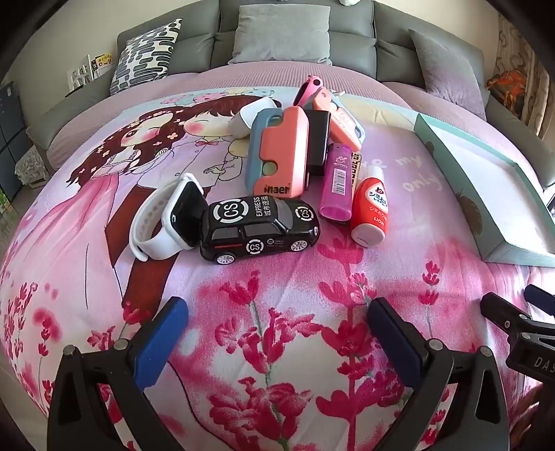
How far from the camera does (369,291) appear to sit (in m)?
0.11

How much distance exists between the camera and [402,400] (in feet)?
0.23

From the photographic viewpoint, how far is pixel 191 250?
12.7 cm

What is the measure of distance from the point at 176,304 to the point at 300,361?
6.6cm

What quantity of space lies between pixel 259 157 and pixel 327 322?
0.11 metres

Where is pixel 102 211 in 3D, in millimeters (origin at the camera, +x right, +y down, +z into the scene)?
(-158, -25, 145)

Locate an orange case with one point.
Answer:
[283, 158]

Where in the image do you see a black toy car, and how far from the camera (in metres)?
[258, 227], 0.110 metres

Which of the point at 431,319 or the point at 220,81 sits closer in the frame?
the point at 431,319

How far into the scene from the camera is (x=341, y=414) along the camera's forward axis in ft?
0.23

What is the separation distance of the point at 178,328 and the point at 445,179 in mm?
278

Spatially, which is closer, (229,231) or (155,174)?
(229,231)

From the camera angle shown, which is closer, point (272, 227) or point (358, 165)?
point (272, 227)

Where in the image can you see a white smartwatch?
(167, 217)

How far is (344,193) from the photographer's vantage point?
0.12 metres

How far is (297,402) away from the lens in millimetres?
75

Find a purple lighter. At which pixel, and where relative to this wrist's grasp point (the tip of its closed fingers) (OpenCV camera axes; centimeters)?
[337, 184], offset (3.9, -6.9, -0.3)

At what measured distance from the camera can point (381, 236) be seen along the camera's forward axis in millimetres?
119

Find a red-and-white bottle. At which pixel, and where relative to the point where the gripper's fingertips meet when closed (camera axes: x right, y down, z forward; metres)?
(370, 208), offset (0.060, -0.054, -0.006)

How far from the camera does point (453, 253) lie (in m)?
0.12

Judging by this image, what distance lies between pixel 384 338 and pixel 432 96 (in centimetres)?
88.8

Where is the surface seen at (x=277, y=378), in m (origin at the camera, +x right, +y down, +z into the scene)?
(0.000, 0.064, 0.083)
